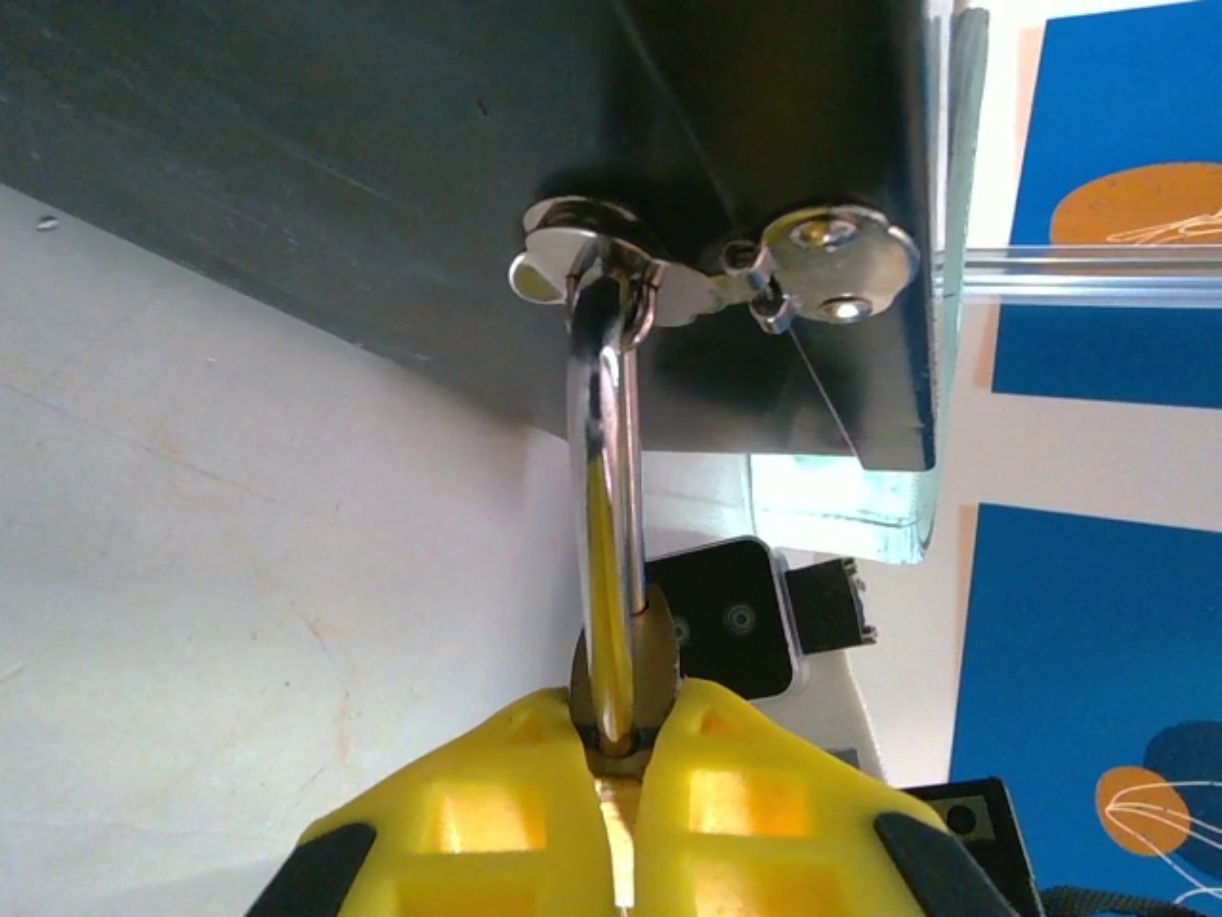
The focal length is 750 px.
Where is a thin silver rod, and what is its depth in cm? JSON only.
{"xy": [604, 447], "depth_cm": 7.1}
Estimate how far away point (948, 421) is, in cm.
71.5
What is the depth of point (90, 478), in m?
0.096
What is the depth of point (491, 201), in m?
0.066
